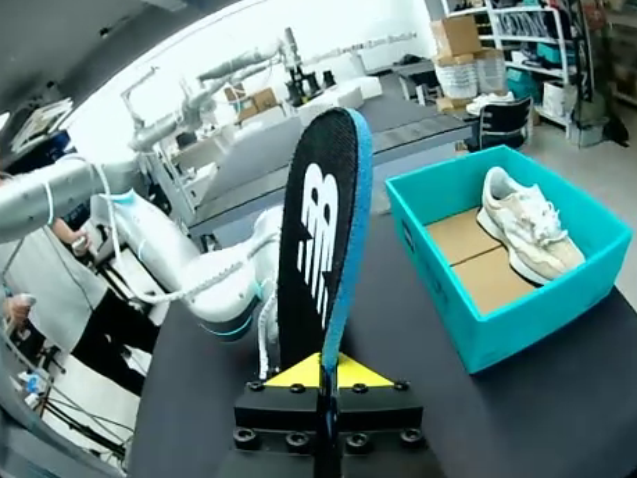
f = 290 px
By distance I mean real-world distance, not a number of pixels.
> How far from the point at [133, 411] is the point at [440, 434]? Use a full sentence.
Between the point at [440, 434] and the point at [133, 411], the distance is 1.950 m.
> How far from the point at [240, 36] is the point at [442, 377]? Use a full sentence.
Between the point at [442, 377] and the point at [240, 36], the distance is 4.769 m.
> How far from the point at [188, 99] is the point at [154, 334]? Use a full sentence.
Between the point at [154, 334] and the point at [188, 99], the distance is 1.132 m.
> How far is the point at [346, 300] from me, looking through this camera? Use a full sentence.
From the viewpoint of this photo, the point at [346, 300] is 0.101 m away.
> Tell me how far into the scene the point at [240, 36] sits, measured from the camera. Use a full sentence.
The camera's distance to the point at [240, 36] comes out to 3.545 m.
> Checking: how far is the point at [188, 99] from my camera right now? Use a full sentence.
Seen from the camera, the point at [188, 99] lies at a depth of 1.135 m.
